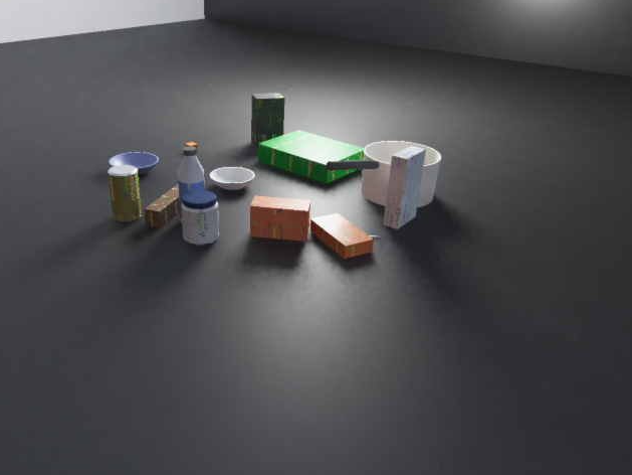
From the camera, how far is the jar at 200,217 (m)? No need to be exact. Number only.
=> 1.2
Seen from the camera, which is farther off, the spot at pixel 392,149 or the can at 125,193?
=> spot at pixel 392,149
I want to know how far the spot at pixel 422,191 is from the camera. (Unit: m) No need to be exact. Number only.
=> 1.5
